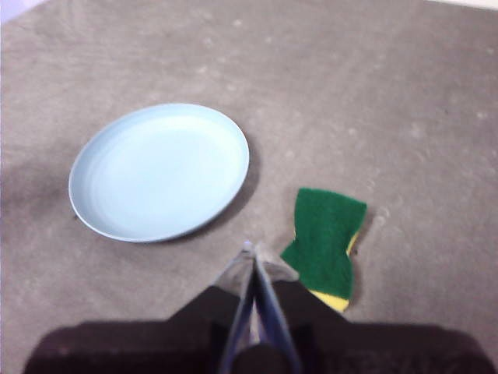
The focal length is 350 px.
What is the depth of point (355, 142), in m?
0.422
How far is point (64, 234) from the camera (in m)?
0.374
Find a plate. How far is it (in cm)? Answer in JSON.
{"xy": [161, 171], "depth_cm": 41.3}
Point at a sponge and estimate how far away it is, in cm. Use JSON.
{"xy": [329, 217], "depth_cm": 32.0}
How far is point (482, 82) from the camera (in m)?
0.467
